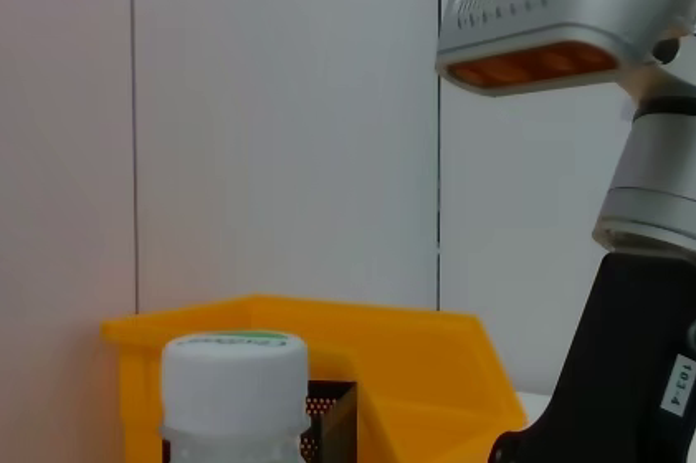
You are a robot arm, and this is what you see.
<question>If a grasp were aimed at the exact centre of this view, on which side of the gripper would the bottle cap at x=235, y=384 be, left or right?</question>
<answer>left</answer>
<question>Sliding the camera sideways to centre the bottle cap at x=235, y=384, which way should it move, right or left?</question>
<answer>left</answer>
